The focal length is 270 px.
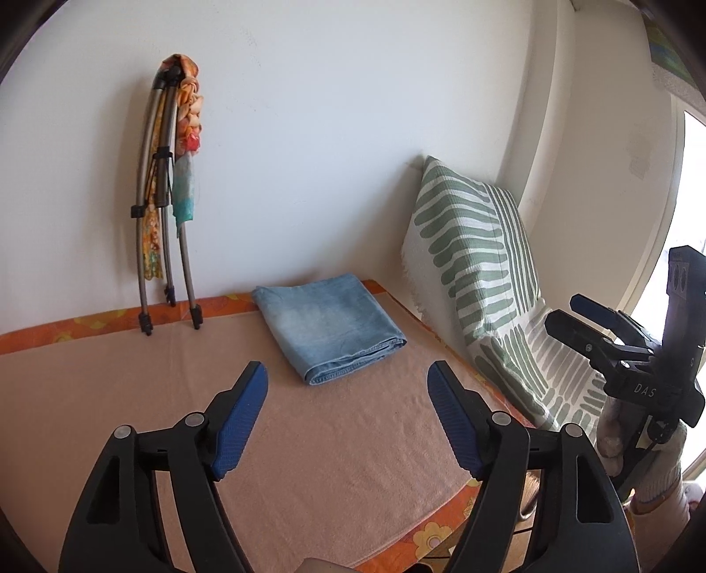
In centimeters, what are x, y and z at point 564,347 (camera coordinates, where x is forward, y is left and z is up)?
(67.8, -71.8, -17.8)

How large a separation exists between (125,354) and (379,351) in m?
0.449

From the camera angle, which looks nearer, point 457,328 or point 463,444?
point 463,444

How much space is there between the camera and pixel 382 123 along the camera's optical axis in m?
0.483

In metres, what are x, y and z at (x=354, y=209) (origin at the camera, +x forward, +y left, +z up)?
(0.580, -0.014, 0.188)

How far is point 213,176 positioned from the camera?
0.401 metres

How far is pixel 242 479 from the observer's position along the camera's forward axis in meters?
0.255

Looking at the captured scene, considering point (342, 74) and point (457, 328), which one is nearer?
point (342, 74)

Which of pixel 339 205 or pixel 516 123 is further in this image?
pixel 516 123

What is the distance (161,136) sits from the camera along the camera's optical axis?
26.6 cm

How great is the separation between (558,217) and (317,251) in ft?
3.558

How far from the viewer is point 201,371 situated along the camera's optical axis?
1.188 feet

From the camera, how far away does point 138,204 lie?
29.1 cm

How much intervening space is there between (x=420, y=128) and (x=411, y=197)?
18.3cm

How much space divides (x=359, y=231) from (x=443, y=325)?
0.992ft

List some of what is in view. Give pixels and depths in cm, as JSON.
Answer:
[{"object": "light blue denim pants", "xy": [329, 329], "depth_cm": 49.2}]

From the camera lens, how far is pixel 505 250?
2.261ft

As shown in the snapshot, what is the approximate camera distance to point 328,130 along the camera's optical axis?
0.439m
